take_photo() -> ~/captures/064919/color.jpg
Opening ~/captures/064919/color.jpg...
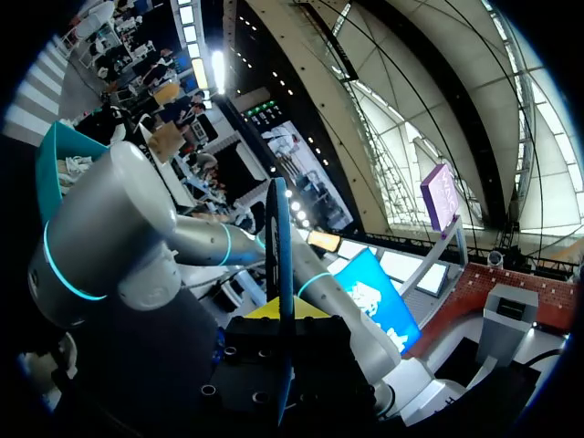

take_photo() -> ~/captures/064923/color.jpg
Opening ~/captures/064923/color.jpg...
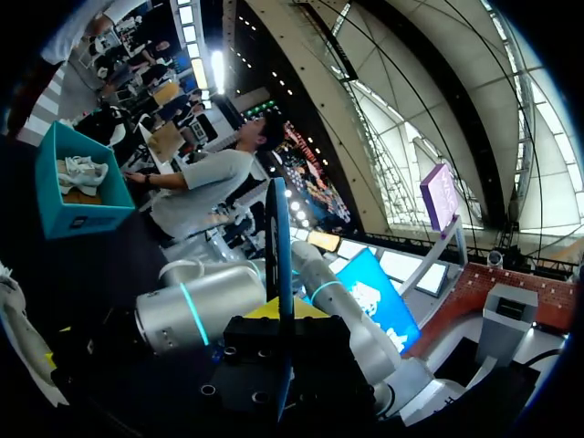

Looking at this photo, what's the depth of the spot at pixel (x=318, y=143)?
about 6.65 m
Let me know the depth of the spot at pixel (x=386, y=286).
about 1.31 m
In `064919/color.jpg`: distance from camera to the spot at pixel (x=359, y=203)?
about 6.56 m
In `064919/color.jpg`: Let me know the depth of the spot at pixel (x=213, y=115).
about 5.75 m
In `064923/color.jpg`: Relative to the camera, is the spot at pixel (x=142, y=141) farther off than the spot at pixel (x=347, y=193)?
no
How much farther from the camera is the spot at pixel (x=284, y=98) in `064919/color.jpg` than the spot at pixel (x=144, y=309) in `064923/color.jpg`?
5.92 m
